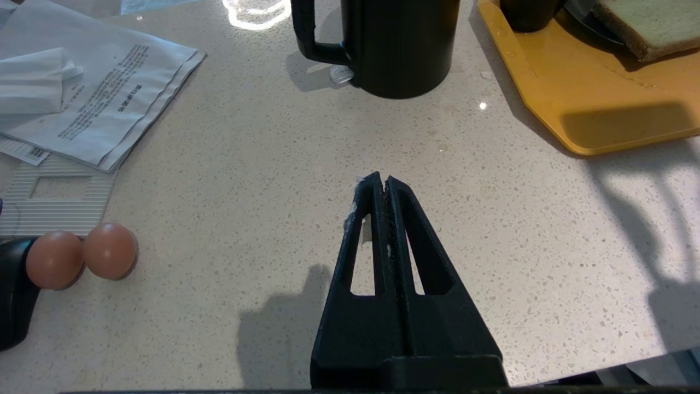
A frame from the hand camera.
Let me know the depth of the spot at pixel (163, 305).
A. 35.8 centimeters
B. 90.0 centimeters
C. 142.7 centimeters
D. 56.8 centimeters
A
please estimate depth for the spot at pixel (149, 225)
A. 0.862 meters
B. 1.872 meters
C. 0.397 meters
C
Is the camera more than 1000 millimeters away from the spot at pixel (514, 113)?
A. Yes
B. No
B
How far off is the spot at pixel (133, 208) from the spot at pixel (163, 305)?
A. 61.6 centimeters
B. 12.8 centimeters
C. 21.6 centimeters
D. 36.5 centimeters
B
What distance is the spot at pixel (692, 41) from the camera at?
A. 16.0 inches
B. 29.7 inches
A
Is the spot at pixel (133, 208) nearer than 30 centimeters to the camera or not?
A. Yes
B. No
B
